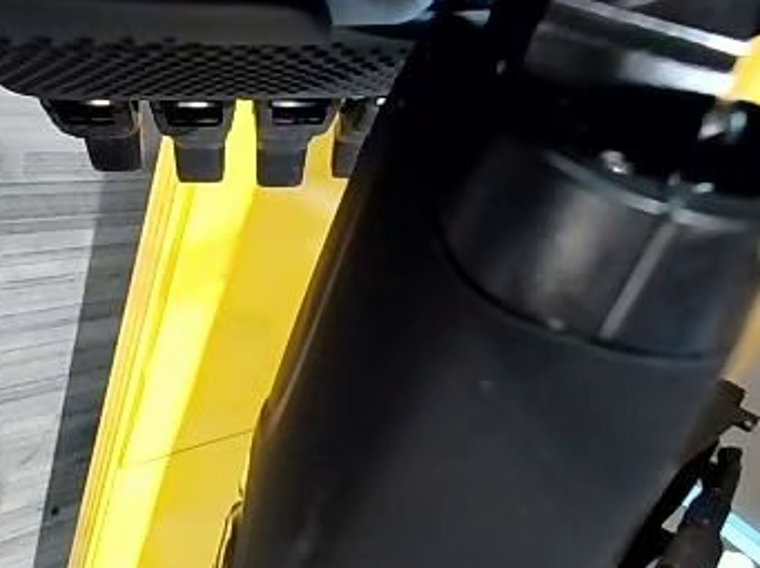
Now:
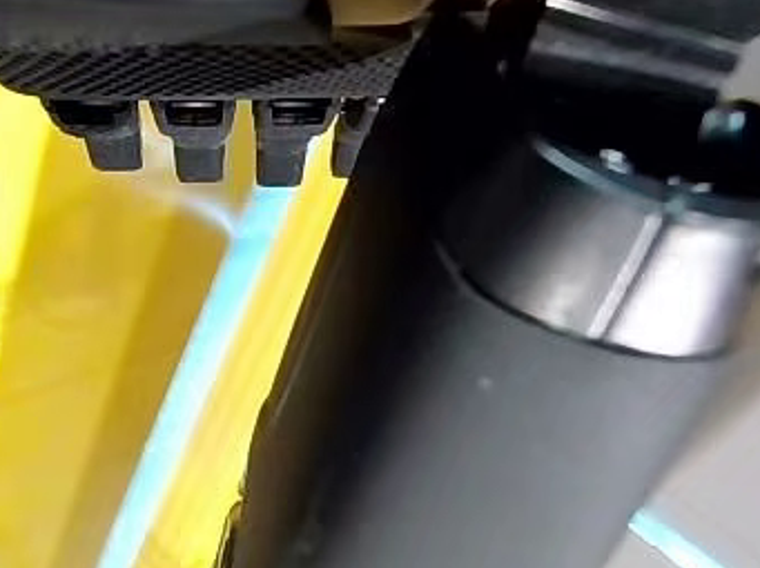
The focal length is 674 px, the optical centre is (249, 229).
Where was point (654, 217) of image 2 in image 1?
moved
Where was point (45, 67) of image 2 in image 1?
on the gripper
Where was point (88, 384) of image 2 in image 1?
hidden
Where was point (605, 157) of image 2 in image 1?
on the gripper
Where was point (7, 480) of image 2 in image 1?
[183, 523]
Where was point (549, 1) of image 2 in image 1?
on the gripper
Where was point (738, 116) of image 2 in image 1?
on the gripper
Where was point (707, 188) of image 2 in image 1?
on the gripper
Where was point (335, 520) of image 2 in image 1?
on the gripper
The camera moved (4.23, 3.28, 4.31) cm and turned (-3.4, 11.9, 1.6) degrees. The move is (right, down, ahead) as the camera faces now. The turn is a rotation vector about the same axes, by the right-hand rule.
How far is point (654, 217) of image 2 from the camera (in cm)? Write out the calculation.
In image 1: it moved, so can't triangulate
Depth by eye ≈ 5.0 cm
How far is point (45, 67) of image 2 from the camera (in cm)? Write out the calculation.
In image 1: it moves with the camera, so can't triangulate
Depth by eye ≈ 8.4 cm
